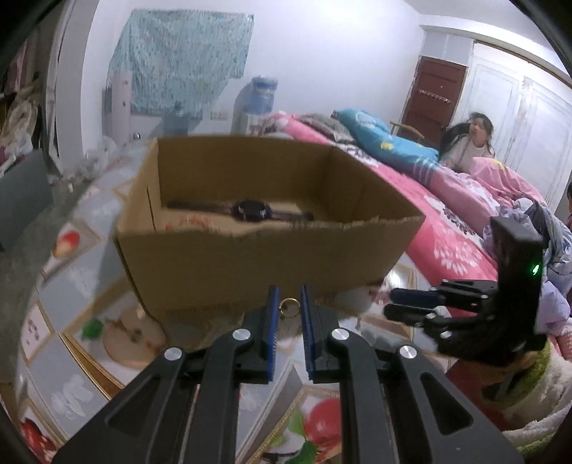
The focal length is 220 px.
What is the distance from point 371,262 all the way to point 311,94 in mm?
2276

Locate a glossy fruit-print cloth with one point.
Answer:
(72, 357)

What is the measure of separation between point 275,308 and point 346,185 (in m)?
0.293

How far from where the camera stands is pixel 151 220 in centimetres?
20.8

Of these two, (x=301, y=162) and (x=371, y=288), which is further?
(x=301, y=162)

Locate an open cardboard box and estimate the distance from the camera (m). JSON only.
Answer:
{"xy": [250, 257], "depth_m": 0.153}

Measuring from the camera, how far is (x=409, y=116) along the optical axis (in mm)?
2258

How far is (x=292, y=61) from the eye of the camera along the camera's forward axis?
1.602m

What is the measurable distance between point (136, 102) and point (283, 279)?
2.201m

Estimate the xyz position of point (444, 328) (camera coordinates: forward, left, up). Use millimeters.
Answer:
(134, -128, -71)

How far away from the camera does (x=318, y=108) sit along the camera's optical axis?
2.023m

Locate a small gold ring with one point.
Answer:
(290, 300)

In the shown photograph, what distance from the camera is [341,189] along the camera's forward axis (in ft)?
1.156

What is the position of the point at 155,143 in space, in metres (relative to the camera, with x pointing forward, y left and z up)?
(0.229, 0.170, 0.128)

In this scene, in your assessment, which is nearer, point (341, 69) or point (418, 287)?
point (418, 287)

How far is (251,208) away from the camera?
32.4 centimetres

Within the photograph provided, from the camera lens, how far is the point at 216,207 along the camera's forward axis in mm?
320

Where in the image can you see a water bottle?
(261,96)

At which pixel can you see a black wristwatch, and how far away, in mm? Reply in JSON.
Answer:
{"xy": [250, 211], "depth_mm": 318}

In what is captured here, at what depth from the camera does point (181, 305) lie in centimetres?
16.4

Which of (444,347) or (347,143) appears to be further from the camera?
(347,143)

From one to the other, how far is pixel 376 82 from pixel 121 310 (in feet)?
9.613

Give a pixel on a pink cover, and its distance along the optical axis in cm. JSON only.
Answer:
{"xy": [447, 221], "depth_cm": 44.8}
